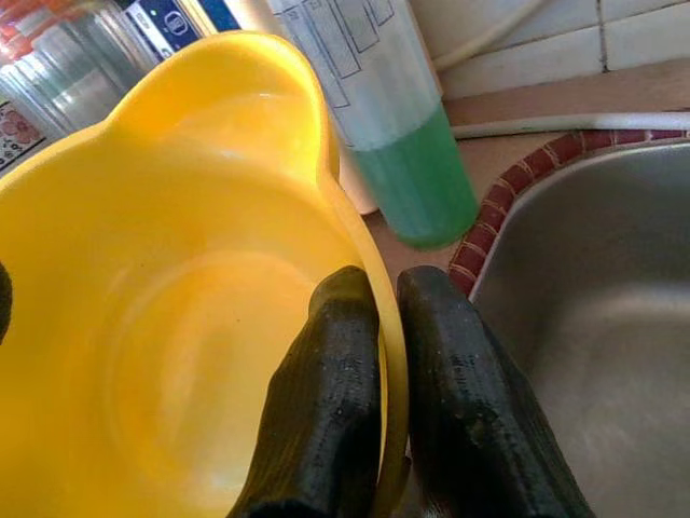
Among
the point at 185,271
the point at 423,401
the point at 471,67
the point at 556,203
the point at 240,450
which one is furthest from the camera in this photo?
the point at 471,67

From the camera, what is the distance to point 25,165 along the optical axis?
0.120m

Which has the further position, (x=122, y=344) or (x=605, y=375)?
(x=605, y=375)

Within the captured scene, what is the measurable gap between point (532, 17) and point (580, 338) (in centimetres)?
24.5

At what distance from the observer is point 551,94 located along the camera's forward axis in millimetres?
334

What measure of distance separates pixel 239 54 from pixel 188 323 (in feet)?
0.289

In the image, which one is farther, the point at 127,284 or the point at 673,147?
the point at 673,147

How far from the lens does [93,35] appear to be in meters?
0.252

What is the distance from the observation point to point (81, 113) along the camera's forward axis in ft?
0.868

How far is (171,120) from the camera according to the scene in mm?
124

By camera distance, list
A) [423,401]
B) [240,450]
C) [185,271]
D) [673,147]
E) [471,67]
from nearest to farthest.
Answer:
[423,401] → [240,450] → [185,271] → [673,147] → [471,67]

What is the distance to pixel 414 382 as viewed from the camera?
6.7 cm

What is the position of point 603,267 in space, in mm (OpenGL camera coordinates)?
(190, -10, -316)

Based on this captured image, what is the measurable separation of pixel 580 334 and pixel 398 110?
0.235m

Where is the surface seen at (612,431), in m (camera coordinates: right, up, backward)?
(0.185, -0.122, -0.295)

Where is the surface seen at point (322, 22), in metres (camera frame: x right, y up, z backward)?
(-0.010, 0.103, -0.193)

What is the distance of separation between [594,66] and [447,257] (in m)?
0.195

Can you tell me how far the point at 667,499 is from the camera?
0.850 feet

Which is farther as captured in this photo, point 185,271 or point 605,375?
point 605,375

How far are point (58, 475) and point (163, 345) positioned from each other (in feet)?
0.155

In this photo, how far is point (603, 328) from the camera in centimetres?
33.1

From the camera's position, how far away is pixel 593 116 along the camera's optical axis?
278 mm

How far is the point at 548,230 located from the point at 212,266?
24.0 centimetres
